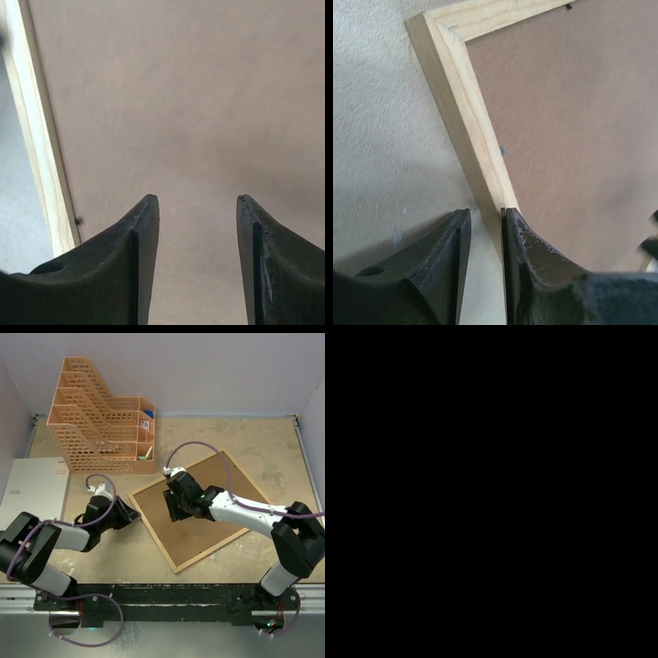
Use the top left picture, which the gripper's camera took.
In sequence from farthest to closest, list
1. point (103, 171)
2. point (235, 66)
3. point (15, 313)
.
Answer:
point (103, 171) > point (235, 66) > point (15, 313)

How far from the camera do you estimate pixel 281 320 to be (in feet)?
0.213

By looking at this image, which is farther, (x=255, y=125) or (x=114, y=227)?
(x=255, y=125)

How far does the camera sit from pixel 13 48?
0.200m

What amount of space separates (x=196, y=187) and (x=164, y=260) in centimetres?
5.4

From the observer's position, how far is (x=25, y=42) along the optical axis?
196mm

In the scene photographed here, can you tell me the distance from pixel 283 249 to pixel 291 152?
0.368 feet

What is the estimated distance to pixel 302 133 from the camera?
18.1 cm

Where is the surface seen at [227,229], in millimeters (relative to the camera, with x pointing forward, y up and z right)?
(206, -39, 39)

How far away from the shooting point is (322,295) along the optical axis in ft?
0.142

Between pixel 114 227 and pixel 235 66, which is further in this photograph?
pixel 235 66

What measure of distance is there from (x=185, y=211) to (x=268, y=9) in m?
0.117

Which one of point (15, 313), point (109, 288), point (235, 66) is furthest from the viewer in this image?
point (235, 66)

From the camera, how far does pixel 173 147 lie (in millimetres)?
198

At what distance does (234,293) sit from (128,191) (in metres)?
0.093

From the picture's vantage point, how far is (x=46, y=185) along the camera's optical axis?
0.225 m

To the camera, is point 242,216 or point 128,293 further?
point 242,216

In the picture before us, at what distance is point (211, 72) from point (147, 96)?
0.121 feet

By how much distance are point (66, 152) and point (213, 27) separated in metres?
0.110

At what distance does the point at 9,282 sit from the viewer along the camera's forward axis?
41 mm

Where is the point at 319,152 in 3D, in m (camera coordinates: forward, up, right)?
(0.182, 0.006, 0.085)

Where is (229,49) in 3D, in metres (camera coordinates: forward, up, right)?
(0.177, 0.058, 0.034)

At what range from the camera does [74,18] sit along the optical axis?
0.190m
